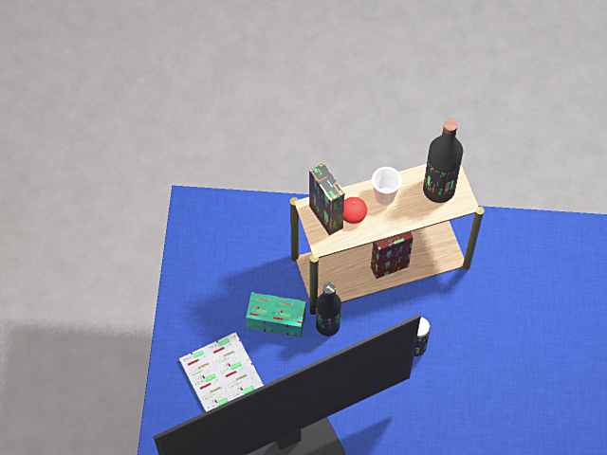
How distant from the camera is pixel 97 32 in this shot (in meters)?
5.07

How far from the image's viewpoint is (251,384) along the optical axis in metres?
3.54

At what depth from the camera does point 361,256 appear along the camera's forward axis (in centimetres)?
369.1

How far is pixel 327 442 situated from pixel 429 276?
50.2 centimetres

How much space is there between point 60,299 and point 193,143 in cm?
69.1

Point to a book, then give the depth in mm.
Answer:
[221,372], 3551 mm

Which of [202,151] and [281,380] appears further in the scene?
[202,151]

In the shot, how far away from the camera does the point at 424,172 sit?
344.7 cm

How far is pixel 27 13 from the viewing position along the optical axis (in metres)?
5.10

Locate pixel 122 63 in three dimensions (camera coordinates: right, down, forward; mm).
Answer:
(-617, -562, 5013)

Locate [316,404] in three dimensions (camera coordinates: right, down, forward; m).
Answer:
(0.028, 0.393, 3.260)

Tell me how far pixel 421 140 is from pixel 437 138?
5.415ft

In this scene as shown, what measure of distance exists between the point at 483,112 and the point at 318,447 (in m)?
1.81

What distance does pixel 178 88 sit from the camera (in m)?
4.97

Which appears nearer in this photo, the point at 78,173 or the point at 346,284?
the point at 346,284

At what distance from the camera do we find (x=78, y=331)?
180.46 inches

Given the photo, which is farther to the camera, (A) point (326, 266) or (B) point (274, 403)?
(A) point (326, 266)

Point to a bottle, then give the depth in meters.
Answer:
[443, 164], 3.244 meters

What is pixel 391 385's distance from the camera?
11.155ft
